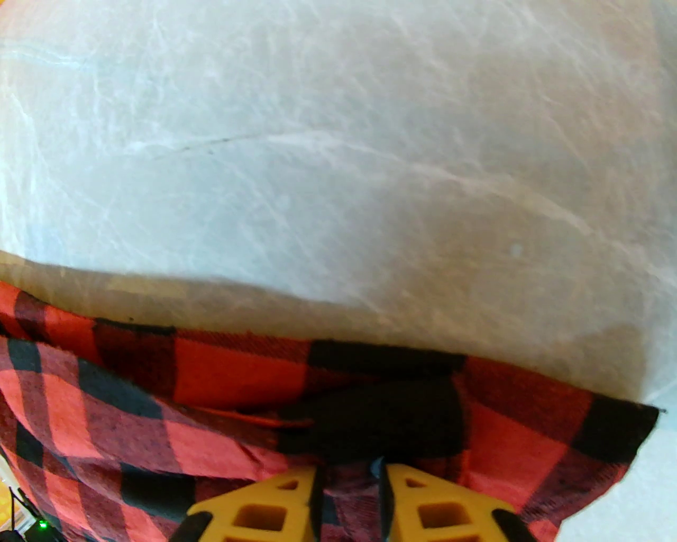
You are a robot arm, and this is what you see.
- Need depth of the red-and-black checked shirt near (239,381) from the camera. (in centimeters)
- Around 8.9 centimeters.
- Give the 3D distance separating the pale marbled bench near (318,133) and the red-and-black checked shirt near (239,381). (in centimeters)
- Around 6.7 centimeters.
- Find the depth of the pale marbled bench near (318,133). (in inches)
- Around 3.2 inches.
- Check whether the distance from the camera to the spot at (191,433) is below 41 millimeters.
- No.
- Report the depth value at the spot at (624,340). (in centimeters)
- Around 7.4 centimeters.
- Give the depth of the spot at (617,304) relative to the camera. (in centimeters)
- Around 7.3 centimeters.
